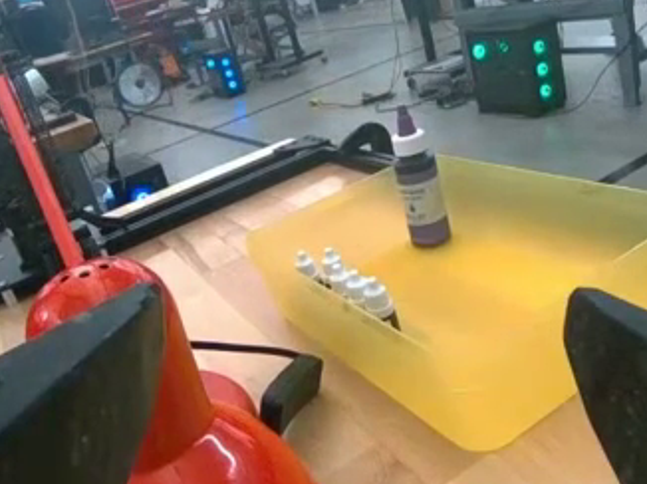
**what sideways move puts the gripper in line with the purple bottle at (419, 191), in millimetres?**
right 79 millimetres

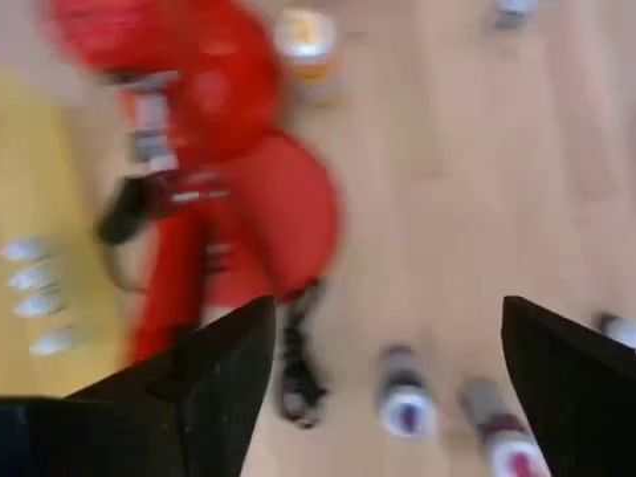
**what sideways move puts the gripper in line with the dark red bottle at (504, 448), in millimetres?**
right 81 millimetres

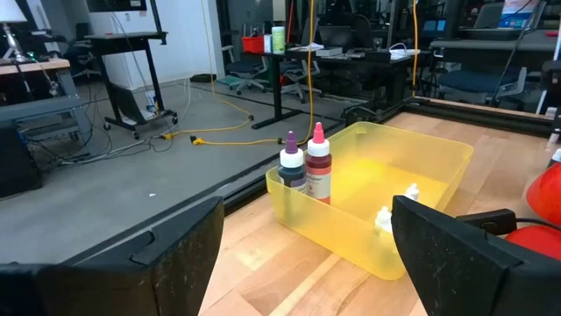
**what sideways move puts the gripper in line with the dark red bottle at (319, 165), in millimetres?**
right 35 millimetres

